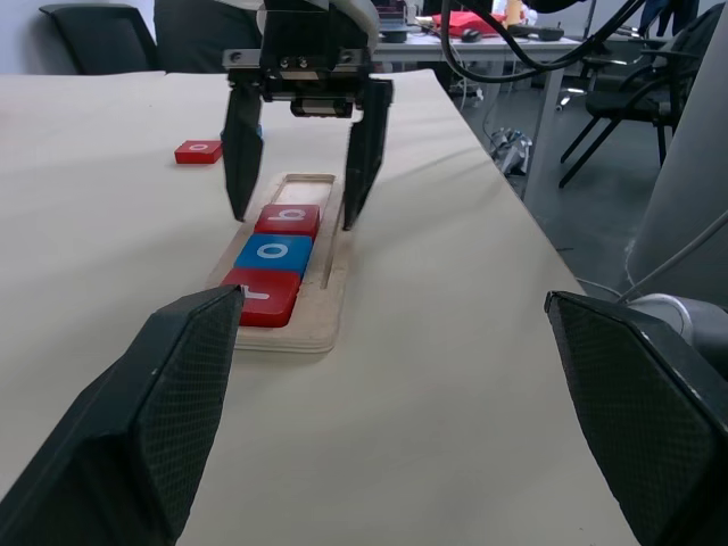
Guess how far point (x=637, y=397) is from the lens. -> 2.7 inches
In this photo, does point (x=529, y=229) lie less than 6 inches from the point the shot was taken from? Answer yes or no. -> no
Taking point (x=404, y=191) as the reference, how far behind it is point (x=164, y=162) in depth? -> 2.4 inches
Say the depth of point (x=163, y=396). -> 2.4 inches
